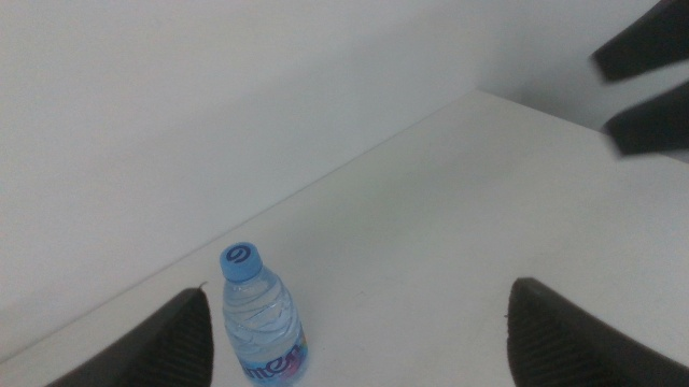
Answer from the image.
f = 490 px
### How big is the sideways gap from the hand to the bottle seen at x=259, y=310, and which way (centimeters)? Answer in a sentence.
Laterally, the bottle seen at x=259, y=310 lies away from the gripper tips by 7.4 centimeters to the left.

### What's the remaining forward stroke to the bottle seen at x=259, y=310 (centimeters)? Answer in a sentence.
The gripper's remaining advance to be level with the bottle seen at x=259, y=310 is 24.0 centimeters.

